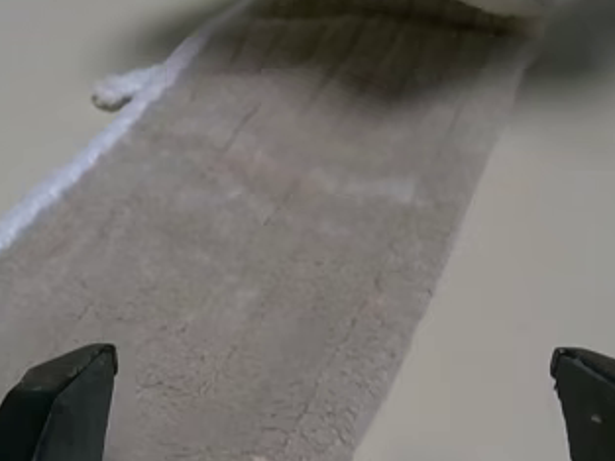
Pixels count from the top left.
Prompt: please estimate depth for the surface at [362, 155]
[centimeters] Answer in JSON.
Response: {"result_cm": 26.6}

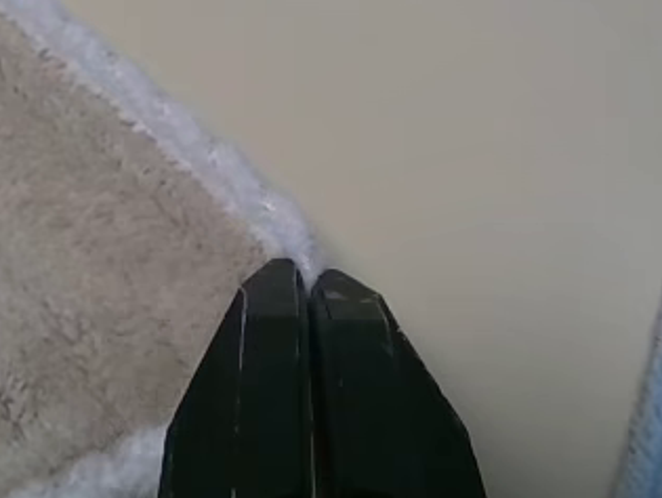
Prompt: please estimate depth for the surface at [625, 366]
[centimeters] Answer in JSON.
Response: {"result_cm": 16.6}

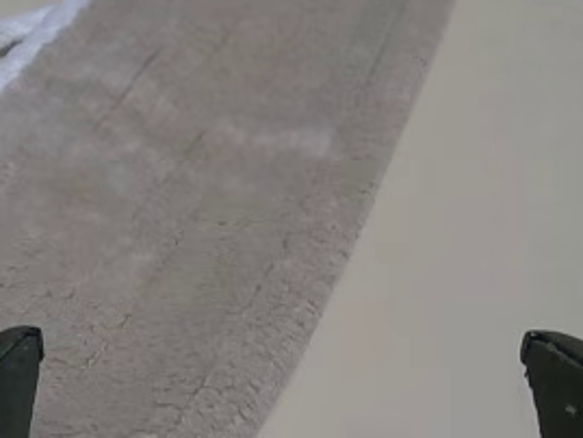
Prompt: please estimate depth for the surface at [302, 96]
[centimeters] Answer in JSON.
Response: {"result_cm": 27.1}

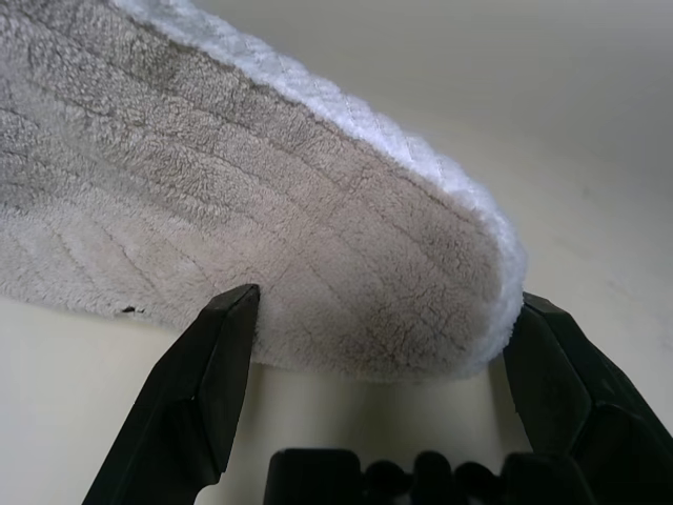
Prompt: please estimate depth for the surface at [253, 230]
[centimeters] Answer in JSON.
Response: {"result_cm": 12.1}

